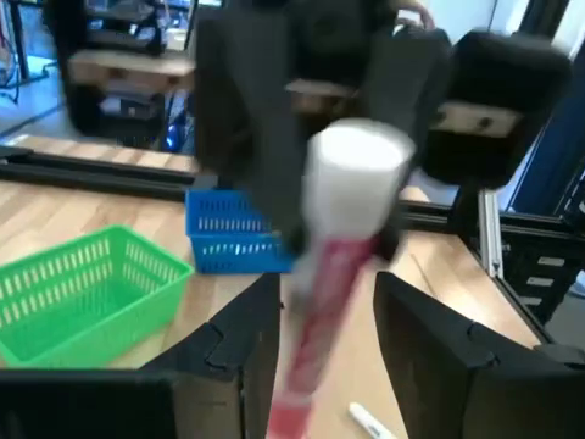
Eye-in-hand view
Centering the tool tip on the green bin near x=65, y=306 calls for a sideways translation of 22.4 centimeters to the left.
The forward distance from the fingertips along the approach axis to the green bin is 22.0 centimeters.
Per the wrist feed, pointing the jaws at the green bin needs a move down.
